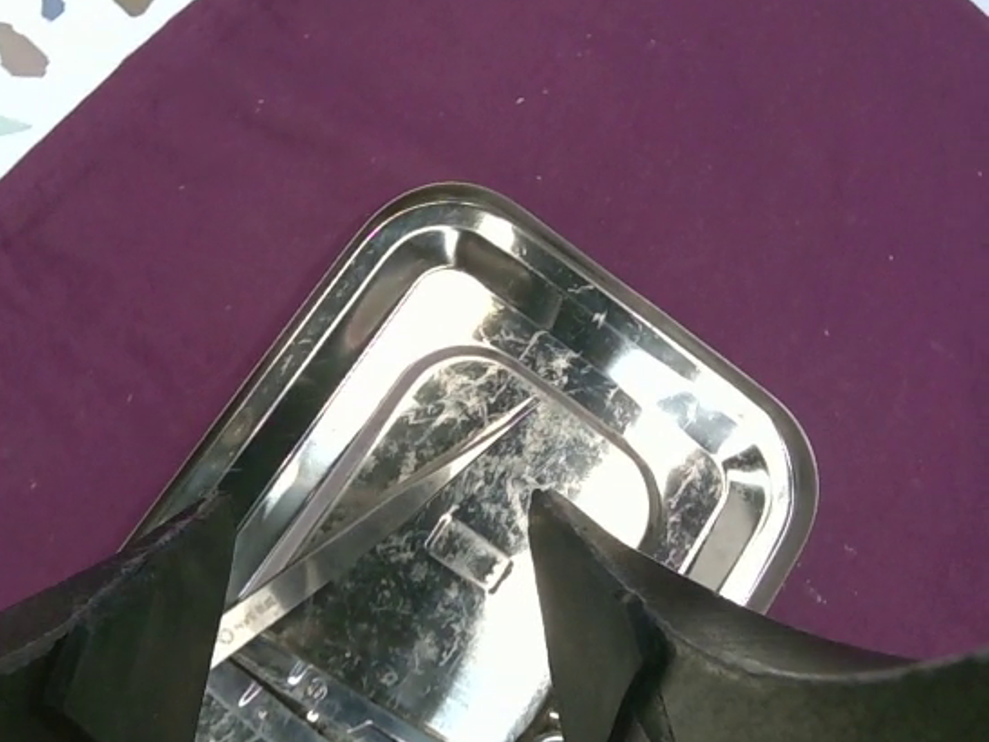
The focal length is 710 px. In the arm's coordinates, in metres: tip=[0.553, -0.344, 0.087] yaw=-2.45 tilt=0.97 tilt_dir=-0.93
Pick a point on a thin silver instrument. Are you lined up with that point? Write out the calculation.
Thin silver instrument: at (331, 558)
Going straight down, the gripper lands at: (375, 493)
Offset right in the image ≈ -0.012 m
Offset up in the image ≈ -0.018 m
Image right, in the arm's axes = (cos(yaw), sin(yaw)) = (cos(-2.45), sin(-2.45)) = (-0.770, -0.638)
Image up, in the arm's axes = (-sin(yaw), cos(yaw)) = (0.638, -0.770)
Move = offset right × image right + offset up × image up = -0.012 × (-0.770, -0.638) + (-0.018) × (0.638, -0.770) = (-0.002, 0.022) m
Goal = tip + move = (0.553, -0.344) + (-0.002, 0.022) = (0.551, -0.322) m
Length of the move = √((-0.002)² + 0.022²) = 0.022 m
Lined up (within 0.02 m)? 0.022 ≥ 0.02, so no
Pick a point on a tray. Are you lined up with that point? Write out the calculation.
Tray: at (456, 313)
Going straight down, the gripper lands at: (375, 493)
Offset right in the image ≈ 0.024 m
Offset up in the image ≈ 0.054 m
Image right, in the arm's axes = (cos(yaw), sin(yaw)) = (cos(-2.45), sin(-2.45)) = (-0.770, -0.638)
Image up, in the arm's axes = (-sin(yaw), cos(yaw)) = (0.638, -0.770)
Move = offset right × image right + offset up × image up = 0.024 × (-0.770, -0.638) + 0.054 × (0.638, -0.770) = (0.016, -0.057) m
Goal = tip + move = (0.553, -0.344) + (0.016, -0.057) = (0.569, -0.401) m
Length of the move = √(0.016² + (-0.057)²) = 0.059 m
Lined up (within 0.02 m)? 0.059 ≥ 0.02, so no
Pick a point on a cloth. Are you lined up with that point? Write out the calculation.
Cloth: at (745, 123)
Going straight down, the gripper lands at: (375, 493)
Offset right in the image ≈ 0.122 m
Offset up in the image ≈ 0.122 m
Image right, in the arm's axes = (cos(yaw), sin(yaw)) = (cos(-2.45), sin(-2.45)) = (-0.770, -0.638)
Image up, in the arm's axes = (-sin(yaw), cos(yaw)) = (0.638, -0.770)
Move = offset right × image right + offset up × image up = 0.122 × (-0.770, -0.638) + 0.122 × (0.638, -0.770) = (-0.016, -0.172) m
Goal = tip + move = (0.553, -0.344) + (-0.016, -0.172) = (0.537, -0.516) m
Length of the move = √((-0.016)² + (-0.172)²) = 0.173 m
Lined up (within 0.02 m)? 0.173 ≥ 0.02, so no
